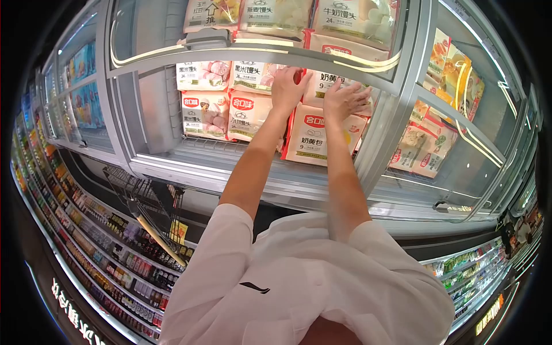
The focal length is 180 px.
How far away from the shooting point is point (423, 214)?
46.9 cm

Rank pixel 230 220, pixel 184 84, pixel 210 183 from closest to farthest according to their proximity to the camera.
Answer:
pixel 230 220
pixel 210 183
pixel 184 84

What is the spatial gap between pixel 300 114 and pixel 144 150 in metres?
0.524

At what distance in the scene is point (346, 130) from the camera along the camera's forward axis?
51.5cm

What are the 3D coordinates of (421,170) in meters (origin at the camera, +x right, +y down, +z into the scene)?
(0.712, -0.001, 0.688)

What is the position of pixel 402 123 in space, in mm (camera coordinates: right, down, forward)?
(242, -95, 283)

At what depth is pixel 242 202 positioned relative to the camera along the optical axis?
293 mm

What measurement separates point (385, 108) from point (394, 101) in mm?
25

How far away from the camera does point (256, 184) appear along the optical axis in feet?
1.037

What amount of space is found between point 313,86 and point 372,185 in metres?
0.302

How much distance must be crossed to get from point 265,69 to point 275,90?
0.393ft

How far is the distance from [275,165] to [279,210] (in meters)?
0.192

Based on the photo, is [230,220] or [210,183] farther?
[210,183]

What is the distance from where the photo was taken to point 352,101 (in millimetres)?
391

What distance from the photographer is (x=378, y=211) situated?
448 millimetres

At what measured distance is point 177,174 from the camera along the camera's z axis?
43.1 cm

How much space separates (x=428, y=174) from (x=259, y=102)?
2.949 feet

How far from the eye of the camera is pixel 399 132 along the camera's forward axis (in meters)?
0.300

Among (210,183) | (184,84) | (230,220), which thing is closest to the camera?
(230,220)

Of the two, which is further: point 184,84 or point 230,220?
point 184,84

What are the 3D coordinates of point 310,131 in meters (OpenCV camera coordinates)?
(0.091, -0.119, 0.526)

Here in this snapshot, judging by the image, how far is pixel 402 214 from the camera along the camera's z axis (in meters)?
0.458
